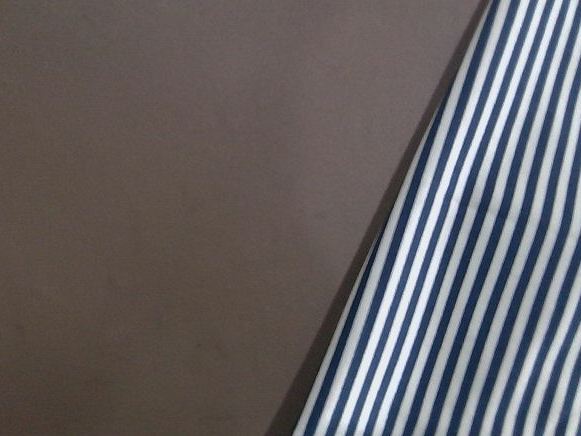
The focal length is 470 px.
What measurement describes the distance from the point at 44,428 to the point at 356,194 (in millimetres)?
132

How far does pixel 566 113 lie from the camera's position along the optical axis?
16.1 cm

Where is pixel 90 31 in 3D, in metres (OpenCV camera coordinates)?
(-0.072, -0.067, 0.166)

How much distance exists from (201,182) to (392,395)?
0.096m

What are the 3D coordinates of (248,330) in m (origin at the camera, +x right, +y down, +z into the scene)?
(-0.014, 0.038, 0.157)

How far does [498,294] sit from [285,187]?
0.261ft

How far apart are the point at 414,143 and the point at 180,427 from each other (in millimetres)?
125

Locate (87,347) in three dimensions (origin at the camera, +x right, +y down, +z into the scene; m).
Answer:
(-0.069, 0.044, 0.157)

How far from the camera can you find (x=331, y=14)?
0.166m

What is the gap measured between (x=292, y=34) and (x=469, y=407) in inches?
5.53

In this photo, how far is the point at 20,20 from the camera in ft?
0.547

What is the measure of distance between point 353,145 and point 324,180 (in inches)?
0.63

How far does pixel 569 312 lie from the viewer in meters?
0.154

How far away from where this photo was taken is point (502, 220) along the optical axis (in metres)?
0.158

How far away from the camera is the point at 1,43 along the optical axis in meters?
0.166

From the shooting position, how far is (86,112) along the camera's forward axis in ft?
0.537

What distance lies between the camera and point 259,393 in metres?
0.155

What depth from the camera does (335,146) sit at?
0.533ft
